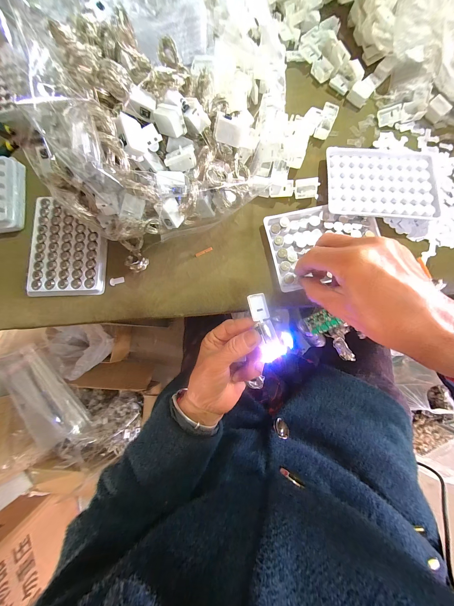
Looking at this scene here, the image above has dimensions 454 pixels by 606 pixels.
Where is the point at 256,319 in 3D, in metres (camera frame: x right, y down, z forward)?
(0.030, 0.017, 0.218)

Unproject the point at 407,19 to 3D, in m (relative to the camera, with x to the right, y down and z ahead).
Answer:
(0.225, -0.353, 0.264)

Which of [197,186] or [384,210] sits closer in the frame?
[197,186]

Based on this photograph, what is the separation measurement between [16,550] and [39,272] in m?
1.019

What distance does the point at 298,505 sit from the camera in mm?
170

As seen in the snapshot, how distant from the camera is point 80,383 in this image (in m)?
0.789

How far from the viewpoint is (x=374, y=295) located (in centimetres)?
15.5

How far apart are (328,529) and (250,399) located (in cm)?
19.8

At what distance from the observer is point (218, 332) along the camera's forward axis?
0.833 feet

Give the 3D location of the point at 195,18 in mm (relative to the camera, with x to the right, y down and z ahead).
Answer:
(-39, -346, 258)

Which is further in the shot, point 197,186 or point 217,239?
point 217,239

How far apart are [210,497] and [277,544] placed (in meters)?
0.077

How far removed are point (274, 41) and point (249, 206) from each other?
9.68 inches

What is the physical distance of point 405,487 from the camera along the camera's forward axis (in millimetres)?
295

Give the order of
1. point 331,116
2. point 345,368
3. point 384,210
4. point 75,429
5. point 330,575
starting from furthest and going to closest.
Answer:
1. point 75,429
2. point 345,368
3. point 331,116
4. point 384,210
5. point 330,575

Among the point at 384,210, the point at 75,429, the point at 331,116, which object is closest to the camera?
the point at 384,210

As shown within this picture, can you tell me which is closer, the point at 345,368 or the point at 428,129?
the point at 428,129

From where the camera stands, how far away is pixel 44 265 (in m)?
0.261

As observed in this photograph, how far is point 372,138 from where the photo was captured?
27.9 cm

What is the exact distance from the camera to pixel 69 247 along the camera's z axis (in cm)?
26.5

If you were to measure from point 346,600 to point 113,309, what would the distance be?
292 millimetres

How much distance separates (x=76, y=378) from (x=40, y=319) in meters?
0.661

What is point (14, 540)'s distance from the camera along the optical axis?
0.678m
